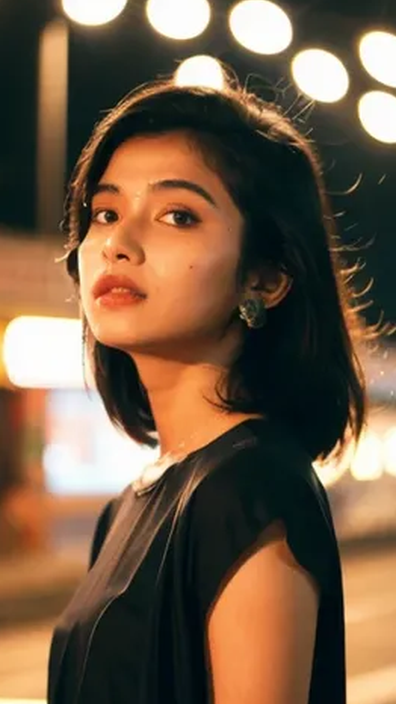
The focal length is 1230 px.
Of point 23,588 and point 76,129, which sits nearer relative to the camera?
point 23,588

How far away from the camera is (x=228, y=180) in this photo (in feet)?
5.97

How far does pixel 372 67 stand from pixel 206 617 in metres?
5.94

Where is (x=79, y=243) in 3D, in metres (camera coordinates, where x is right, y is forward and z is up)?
(-0.20, 2.07, 0.18)

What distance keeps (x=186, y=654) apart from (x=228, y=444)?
290mm

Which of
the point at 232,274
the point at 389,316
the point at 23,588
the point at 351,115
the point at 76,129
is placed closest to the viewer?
the point at 232,274

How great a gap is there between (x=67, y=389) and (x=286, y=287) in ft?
58.2

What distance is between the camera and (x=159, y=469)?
1884 millimetres

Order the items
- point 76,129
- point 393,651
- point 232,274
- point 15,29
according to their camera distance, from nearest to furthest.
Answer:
1. point 232,274
2. point 393,651
3. point 15,29
4. point 76,129

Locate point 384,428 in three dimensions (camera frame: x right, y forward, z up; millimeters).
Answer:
(3978, 26216, -1628)

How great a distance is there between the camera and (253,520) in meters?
1.50

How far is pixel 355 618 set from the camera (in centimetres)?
1395

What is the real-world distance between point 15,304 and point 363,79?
10.3 m

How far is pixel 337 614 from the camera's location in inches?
65.4

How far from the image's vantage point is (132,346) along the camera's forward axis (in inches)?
71.1

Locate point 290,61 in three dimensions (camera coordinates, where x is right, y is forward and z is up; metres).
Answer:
(0.55, 7.43, 1.73)

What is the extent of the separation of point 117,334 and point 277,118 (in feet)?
1.45

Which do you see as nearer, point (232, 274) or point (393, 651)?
point (232, 274)

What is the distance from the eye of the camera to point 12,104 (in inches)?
931

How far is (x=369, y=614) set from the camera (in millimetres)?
14397

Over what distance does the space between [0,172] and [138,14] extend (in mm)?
15607

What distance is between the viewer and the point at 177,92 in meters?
1.88

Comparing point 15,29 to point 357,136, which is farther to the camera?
point 15,29
